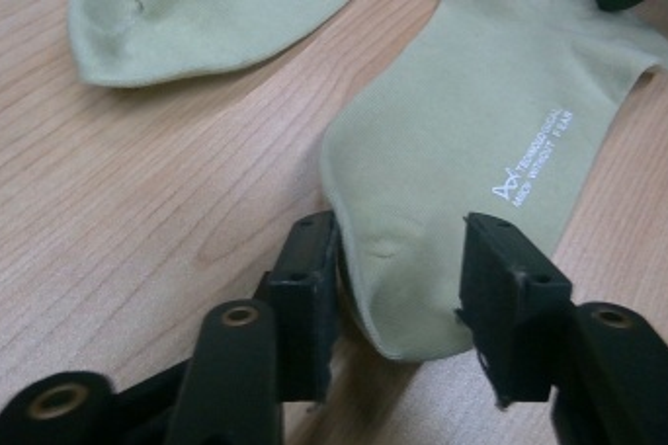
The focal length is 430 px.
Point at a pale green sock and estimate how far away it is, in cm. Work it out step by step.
Location: (469, 133)
Edges: (383, 74), (561, 229)
Apparent size = √((561 - 383)² + (229 - 74)²) = 236 px
True size ≈ 7.8 cm
Distance from the camera = focal length × true size / apparent size = 430 × 7.8 / 236 = 14.2 cm
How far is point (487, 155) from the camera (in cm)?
13.4
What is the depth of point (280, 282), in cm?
7.0
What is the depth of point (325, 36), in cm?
15.1
